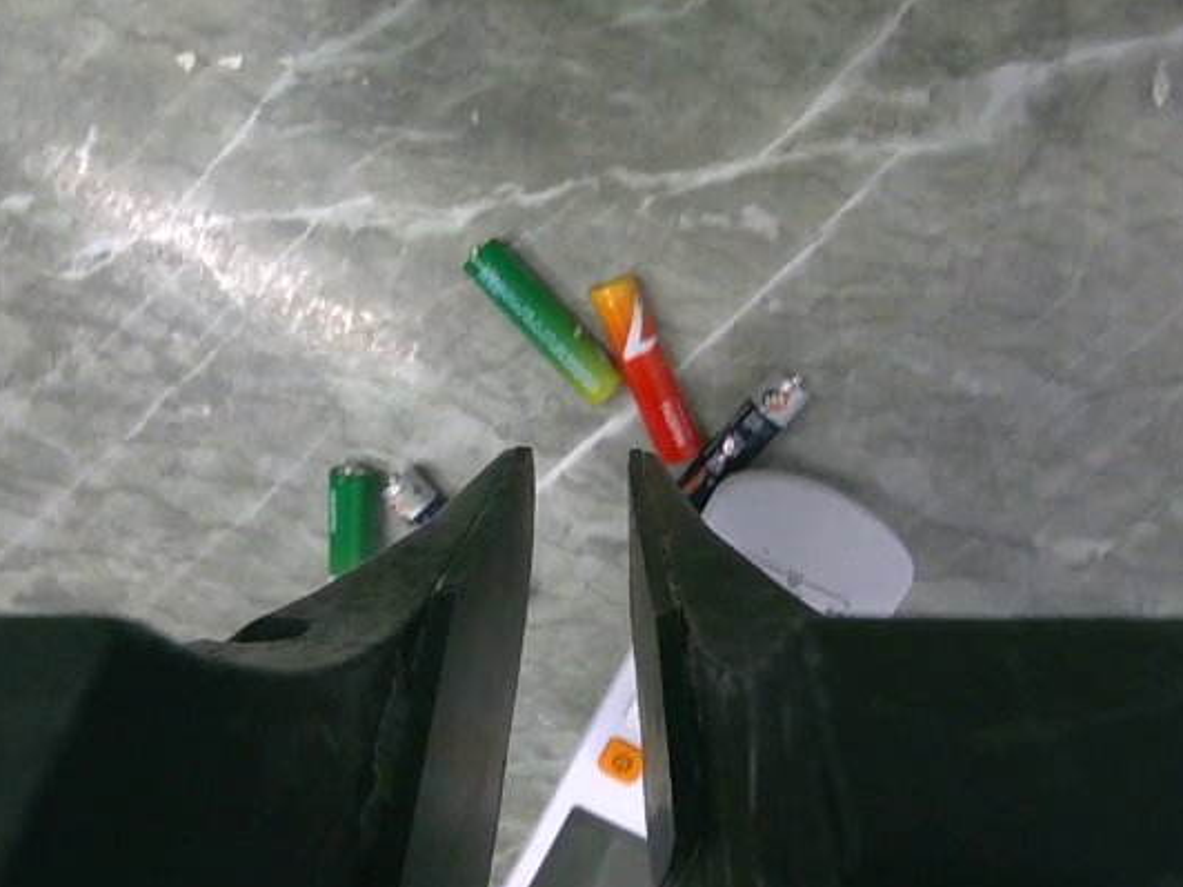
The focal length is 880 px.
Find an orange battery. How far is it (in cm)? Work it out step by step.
Location: (619, 301)
Endpoints: (611, 283), (686, 462)
Span in the image = √((686 − 611)² + (462 − 283)²) = 194 px
Actual span ≈ 4.3 cm
Depth = focal length × actual span / span in the image = 880 × 4.3 / 194 = 19.5 cm
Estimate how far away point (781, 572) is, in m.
0.18
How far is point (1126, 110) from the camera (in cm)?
17.7
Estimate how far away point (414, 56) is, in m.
0.19
